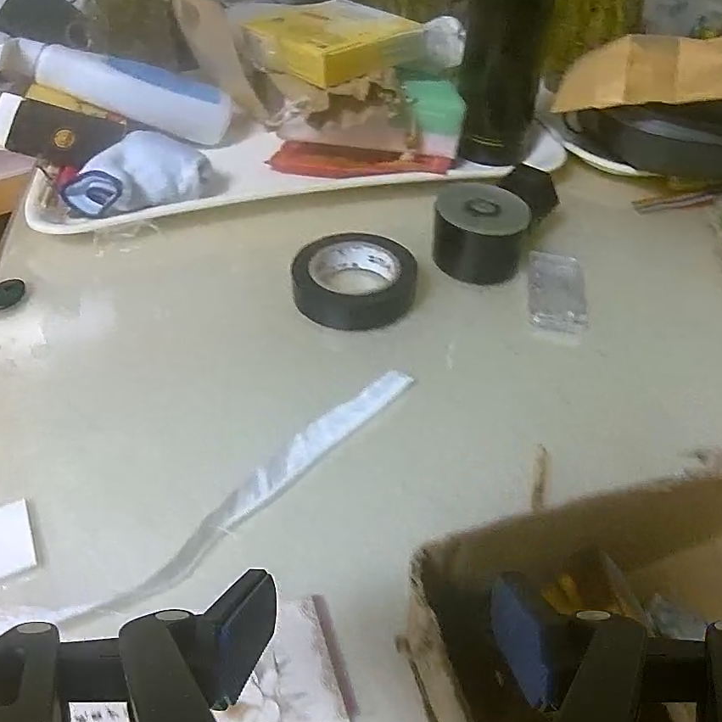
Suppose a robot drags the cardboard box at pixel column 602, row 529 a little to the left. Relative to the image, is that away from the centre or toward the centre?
Toward the centre.
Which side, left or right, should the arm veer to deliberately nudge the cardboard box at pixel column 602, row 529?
Right.
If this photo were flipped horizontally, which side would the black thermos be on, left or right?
Left.
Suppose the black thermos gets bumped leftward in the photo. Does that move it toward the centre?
Yes.
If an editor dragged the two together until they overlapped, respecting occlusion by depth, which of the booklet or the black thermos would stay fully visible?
The booklet.
